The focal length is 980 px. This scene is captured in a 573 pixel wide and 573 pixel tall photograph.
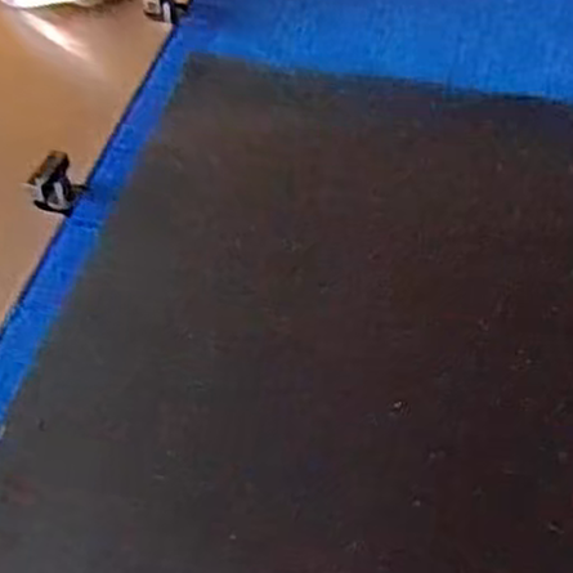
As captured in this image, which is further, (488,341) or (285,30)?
(285,30)

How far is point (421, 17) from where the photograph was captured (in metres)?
1.091

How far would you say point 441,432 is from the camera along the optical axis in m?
0.871

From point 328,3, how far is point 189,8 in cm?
15.4

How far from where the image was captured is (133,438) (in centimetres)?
78.0

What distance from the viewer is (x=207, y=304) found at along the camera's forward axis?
84.0 cm

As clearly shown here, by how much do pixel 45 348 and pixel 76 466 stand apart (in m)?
0.100

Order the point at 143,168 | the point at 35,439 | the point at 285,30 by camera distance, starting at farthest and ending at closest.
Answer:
1. the point at 285,30
2. the point at 143,168
3. the point at 35,439

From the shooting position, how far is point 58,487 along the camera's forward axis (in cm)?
73.9

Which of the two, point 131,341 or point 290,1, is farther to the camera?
point 290,1

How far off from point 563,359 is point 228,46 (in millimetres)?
475

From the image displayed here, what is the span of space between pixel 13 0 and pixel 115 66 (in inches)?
4.84

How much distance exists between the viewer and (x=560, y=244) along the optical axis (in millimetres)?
902

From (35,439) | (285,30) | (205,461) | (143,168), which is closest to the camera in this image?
(35,439)

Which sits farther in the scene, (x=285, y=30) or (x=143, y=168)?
(x=285, y=30)

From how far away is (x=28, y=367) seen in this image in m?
0.769

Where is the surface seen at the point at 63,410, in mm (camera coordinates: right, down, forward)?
(-171, 95, 754)

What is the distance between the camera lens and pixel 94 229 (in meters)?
0.857

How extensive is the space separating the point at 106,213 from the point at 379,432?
31.0 cm

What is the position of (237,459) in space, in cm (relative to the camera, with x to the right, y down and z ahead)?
(-4.1, 14.7, 82.4)

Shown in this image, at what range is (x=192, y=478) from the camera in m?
0.799

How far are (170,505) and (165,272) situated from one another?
196 mm

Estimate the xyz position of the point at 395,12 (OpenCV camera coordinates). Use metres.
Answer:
(0.122, -0.304, 1.095)
